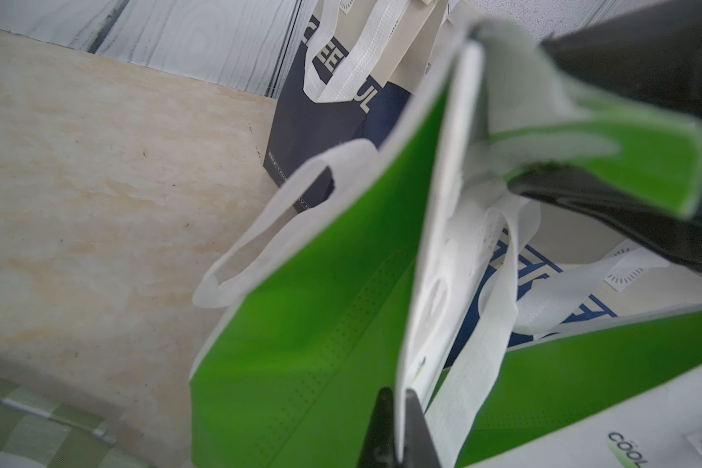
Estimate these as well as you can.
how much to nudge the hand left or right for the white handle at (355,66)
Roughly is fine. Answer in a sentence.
Seen from the wrist camera, the white handle at (355,66) is offset from the fingertips by 0.03 m to the left.
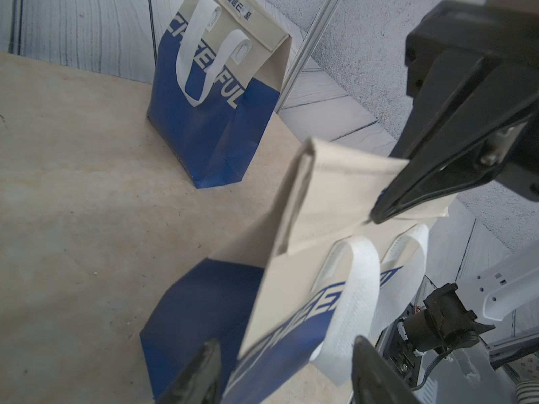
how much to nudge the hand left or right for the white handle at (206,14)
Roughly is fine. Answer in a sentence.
Seen from the wrist camera, the white handle at (206,14) is offset from the fingertips by 0.10 m to the left.
